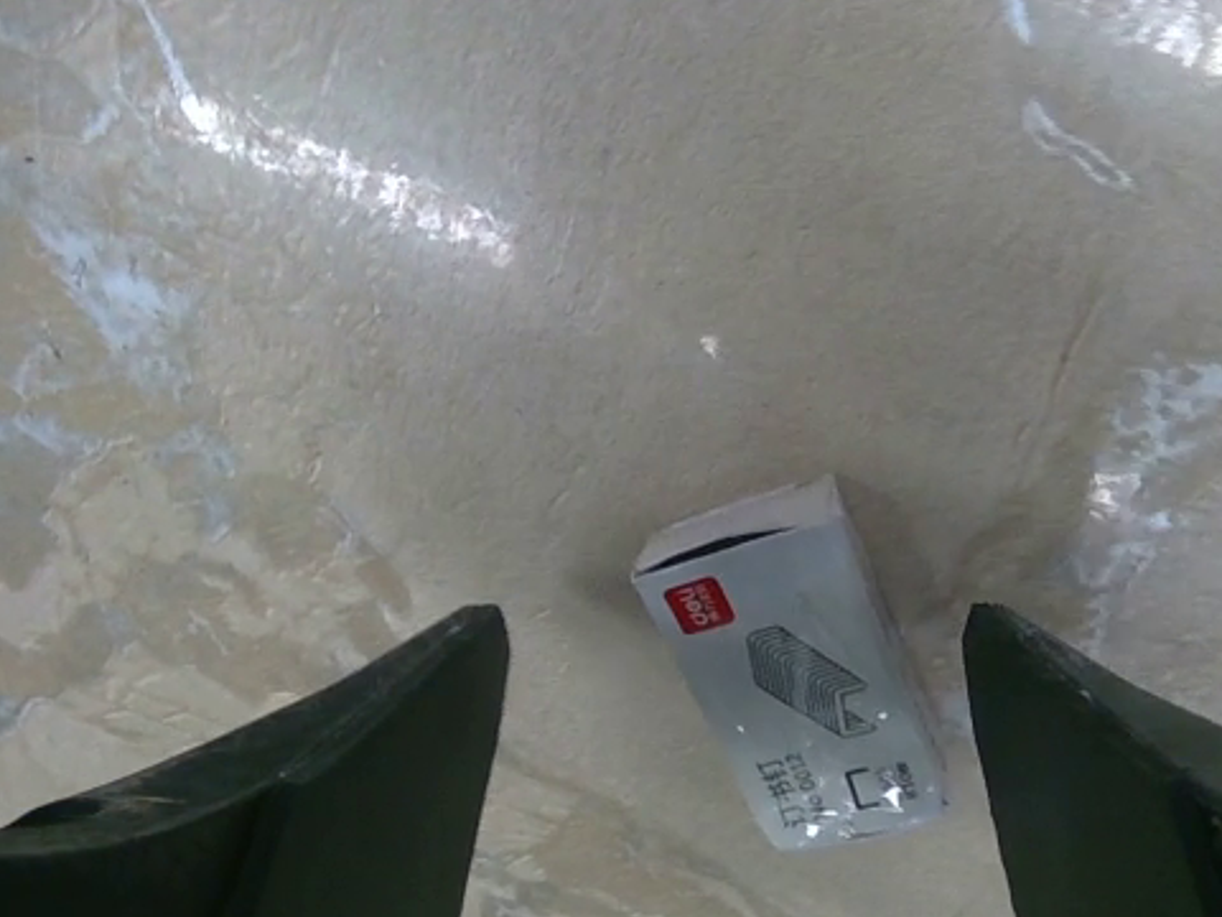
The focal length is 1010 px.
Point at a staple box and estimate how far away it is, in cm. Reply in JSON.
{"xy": [787, 696], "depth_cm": 15.1}
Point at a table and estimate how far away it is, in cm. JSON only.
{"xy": [673, 136], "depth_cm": 13.4}
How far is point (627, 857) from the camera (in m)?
0.192
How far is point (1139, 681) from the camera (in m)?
0.160
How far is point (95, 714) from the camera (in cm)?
19.5
